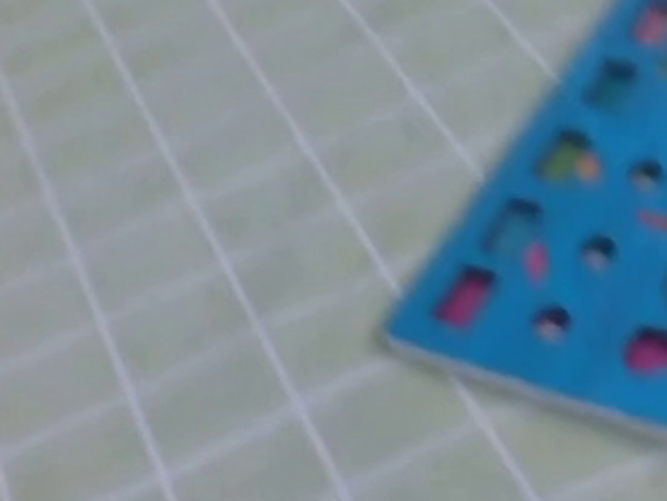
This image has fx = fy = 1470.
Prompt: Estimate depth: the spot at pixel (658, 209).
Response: approx. 48.4 centimetres

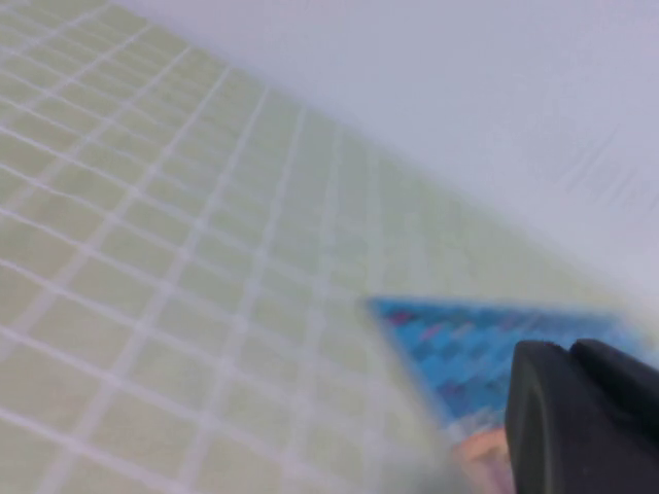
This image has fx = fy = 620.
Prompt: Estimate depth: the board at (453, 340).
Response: approx. 48.5 centimetres

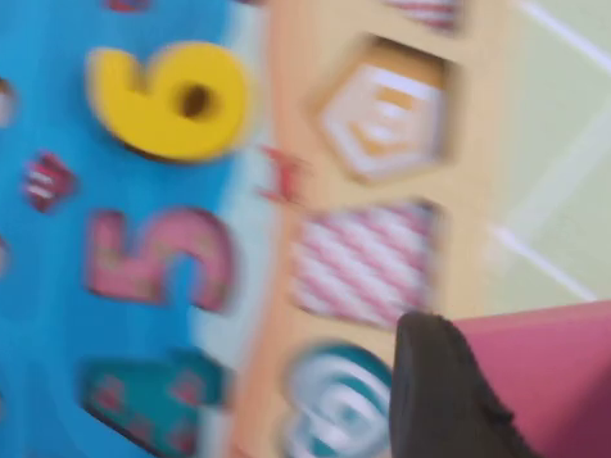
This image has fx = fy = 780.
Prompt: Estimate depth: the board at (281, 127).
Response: approx. 20.0 centimetres

